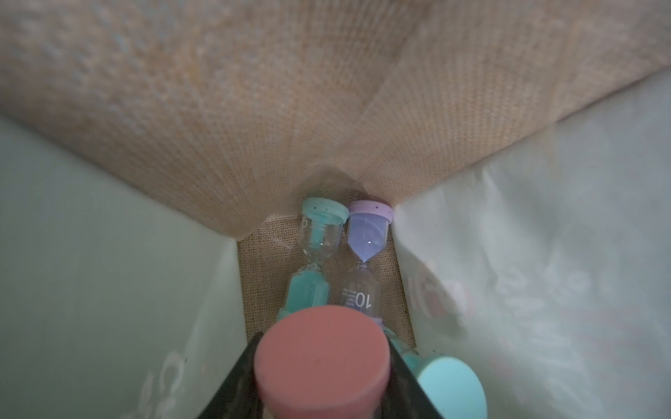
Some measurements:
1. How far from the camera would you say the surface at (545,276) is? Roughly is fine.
around 12 centimeters
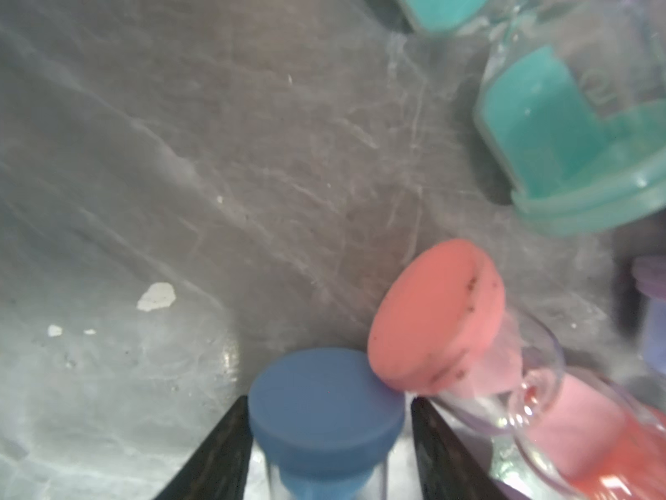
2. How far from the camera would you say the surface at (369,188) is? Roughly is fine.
around 9 centimeters
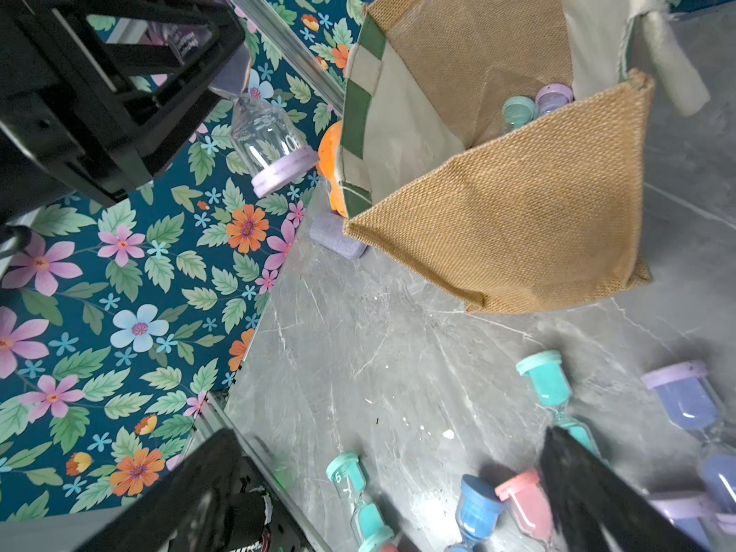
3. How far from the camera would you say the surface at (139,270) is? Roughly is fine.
around 60 centimeters
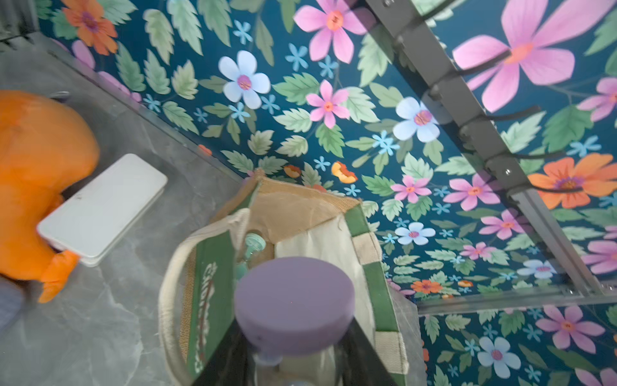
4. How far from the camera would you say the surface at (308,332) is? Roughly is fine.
around 6 centimeters
